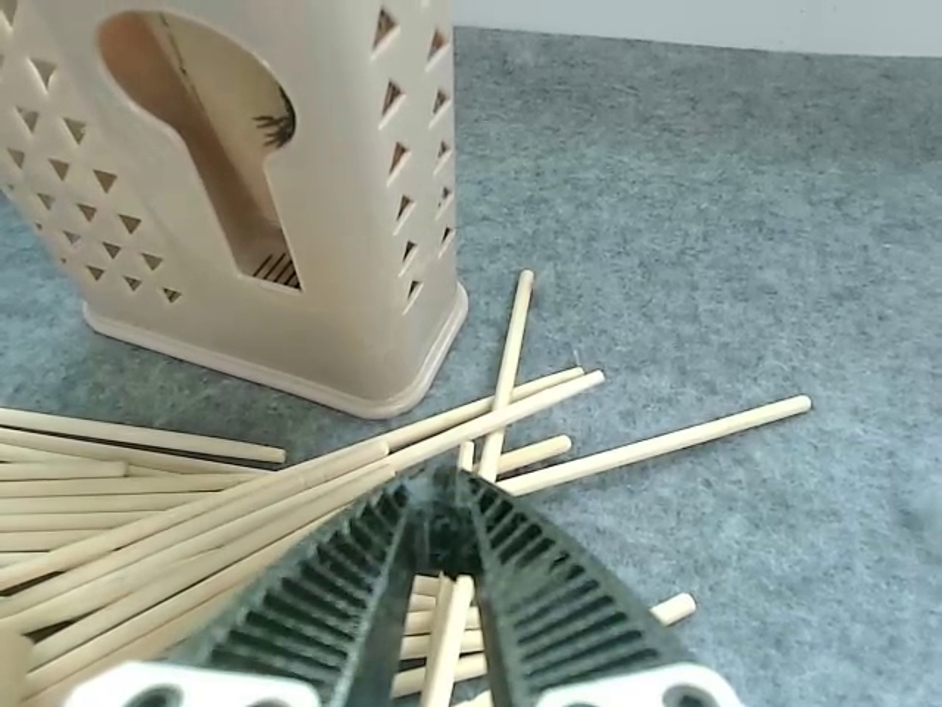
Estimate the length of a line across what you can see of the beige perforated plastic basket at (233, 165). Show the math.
Physical size ≈ 13.7 cm
Edges: (19, 208), (454, 208)
Size in the image = 454 - 19 = 435 px
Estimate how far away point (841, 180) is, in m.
0.314
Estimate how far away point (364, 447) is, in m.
0.208
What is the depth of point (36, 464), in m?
0.209
